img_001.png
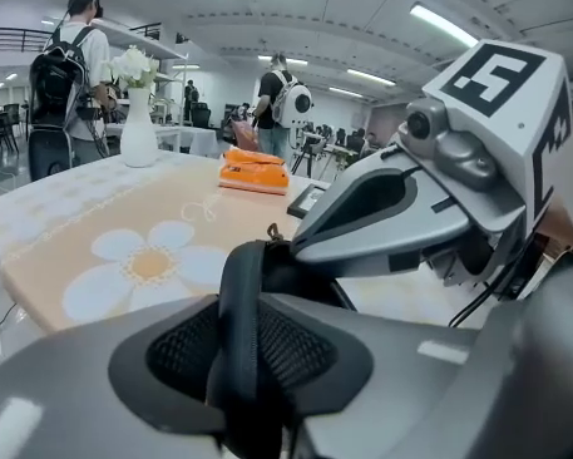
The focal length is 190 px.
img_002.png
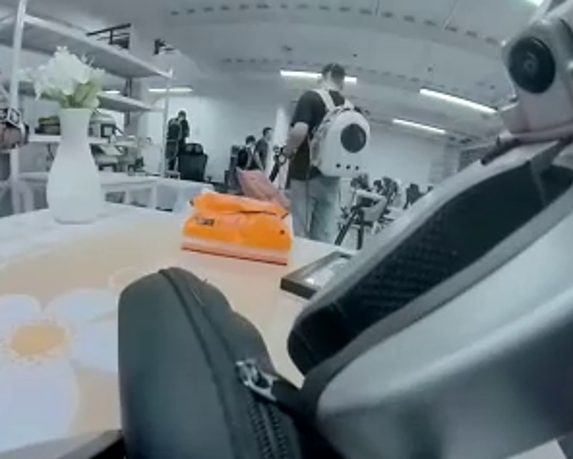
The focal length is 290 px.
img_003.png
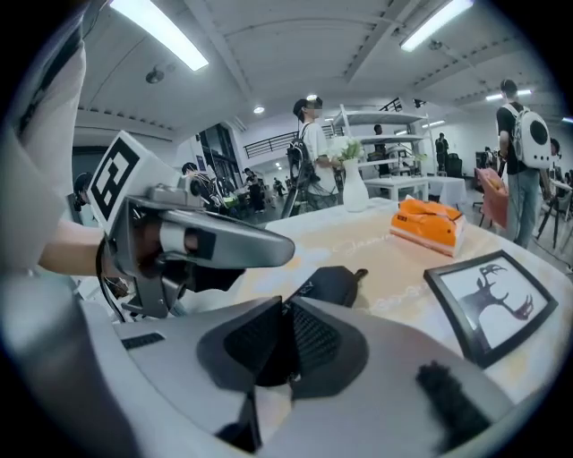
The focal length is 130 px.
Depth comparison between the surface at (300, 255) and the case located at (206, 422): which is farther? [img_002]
The surface at (300, 255) is more distant.

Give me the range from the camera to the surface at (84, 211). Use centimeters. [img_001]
18.7 centimeters, roughly.

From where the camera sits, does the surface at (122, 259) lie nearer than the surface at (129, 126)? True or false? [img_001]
True

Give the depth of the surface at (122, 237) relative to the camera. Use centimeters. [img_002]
Roughly 41.5 centimeters from the viewpoint.

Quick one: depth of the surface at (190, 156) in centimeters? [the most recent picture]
About 260.6 centimeters from the camera.

